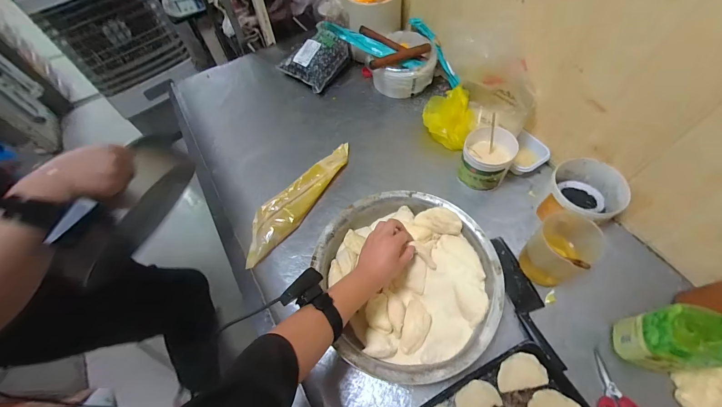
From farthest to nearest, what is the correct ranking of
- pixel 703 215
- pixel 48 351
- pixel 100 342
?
pixel 100 342
pixel 48 351
pixel 703 215

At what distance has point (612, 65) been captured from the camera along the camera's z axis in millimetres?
596

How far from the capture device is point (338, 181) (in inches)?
34.06

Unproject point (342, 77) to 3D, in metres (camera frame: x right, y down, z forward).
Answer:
(-0.064, -0.434, 1.070)

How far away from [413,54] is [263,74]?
558 millimetres

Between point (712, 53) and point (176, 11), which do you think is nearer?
point (712, 53)

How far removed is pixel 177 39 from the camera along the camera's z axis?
1.712 metres

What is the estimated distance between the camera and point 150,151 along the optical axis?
556 millimetres

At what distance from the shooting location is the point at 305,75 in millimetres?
1048

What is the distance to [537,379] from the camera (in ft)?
1.900

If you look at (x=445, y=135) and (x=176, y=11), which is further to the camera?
(x=176, y=11)

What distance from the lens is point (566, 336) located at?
622mm

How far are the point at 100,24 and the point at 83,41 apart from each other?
0.364 feet

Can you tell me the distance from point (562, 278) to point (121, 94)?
2107 millimetres

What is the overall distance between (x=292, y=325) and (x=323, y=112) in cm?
74.1

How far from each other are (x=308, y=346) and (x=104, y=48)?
1.975 m

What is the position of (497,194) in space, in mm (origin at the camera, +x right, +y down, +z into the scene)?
(358, -23, 814)

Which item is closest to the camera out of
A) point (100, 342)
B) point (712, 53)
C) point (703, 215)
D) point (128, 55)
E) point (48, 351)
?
point (712, 53)

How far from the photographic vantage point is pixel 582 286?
664 millimetres

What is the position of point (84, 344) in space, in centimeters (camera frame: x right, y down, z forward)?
(-70.3, 35.9, 78.7)

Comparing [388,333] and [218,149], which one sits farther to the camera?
[218,149]

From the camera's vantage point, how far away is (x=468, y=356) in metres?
0.522

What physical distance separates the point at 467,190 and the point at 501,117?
0.214m
